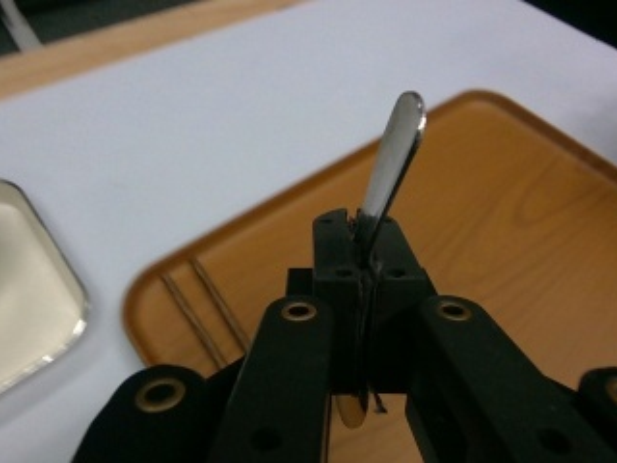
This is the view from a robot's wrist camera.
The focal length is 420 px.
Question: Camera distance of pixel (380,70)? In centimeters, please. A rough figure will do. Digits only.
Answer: 43

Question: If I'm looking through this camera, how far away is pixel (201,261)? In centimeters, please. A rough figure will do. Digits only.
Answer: 27

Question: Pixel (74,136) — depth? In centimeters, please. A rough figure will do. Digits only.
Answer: 34

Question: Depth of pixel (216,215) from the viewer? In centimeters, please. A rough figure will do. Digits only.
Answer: 30

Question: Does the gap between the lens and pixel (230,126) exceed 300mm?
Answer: Yes.

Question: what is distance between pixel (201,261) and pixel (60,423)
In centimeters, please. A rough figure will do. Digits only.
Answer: 11

